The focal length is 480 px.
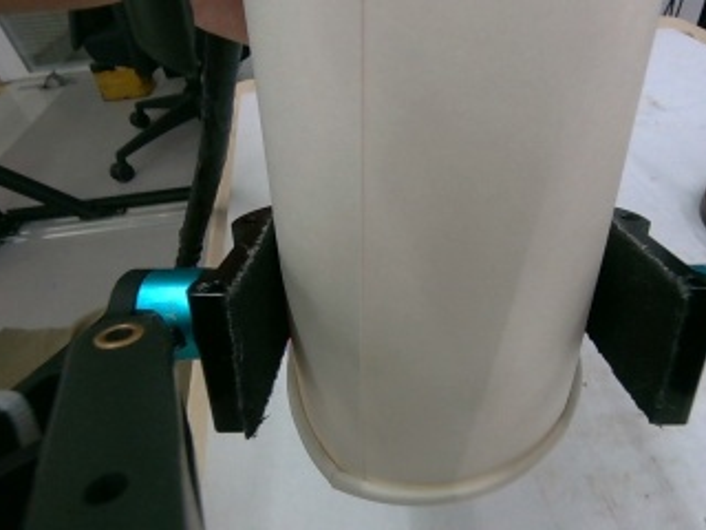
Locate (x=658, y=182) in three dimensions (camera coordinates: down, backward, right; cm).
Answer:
(-6.0, -32.5, 22.0)

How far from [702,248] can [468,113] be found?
292 mm

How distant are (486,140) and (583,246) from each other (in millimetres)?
28

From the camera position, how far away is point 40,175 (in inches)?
70.21

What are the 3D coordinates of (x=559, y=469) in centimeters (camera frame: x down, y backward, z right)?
(8.6, -19.5, 8.7)

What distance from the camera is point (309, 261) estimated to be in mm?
80

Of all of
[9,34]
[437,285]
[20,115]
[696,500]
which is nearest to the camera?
[437,285]

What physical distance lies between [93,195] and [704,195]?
1734mm

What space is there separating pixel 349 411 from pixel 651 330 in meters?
0.06

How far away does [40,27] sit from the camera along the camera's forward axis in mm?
2423

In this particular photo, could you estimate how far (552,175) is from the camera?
64mm

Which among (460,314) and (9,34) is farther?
(9,34)

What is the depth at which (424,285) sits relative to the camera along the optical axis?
72mm

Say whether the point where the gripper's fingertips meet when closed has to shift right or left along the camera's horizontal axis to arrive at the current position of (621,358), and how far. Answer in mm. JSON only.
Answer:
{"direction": "right", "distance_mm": 33}

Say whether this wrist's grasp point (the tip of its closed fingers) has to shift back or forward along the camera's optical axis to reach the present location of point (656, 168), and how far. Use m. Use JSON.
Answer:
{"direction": "forward", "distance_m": 0.226}

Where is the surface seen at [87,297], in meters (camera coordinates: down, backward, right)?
(0.083, -1.311, -0.686)

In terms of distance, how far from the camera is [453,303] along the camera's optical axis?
0.07m

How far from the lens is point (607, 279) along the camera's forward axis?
0.09 meters

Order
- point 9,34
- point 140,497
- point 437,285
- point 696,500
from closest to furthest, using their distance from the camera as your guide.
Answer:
point 140,497
point 437,285
point 696,500
point 9,34

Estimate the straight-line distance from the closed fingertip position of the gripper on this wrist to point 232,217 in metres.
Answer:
0.28

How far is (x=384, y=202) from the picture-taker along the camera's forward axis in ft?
0.22

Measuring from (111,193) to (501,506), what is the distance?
1.71 meters

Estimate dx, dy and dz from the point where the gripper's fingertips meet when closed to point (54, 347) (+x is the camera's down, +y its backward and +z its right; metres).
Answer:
(0.058, -0.281, -0.249)

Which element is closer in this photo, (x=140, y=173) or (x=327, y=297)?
(x=327, y=297)

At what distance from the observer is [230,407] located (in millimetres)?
84

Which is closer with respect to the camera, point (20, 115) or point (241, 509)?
point (241, 509)

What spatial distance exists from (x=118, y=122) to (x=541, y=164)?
2263mm
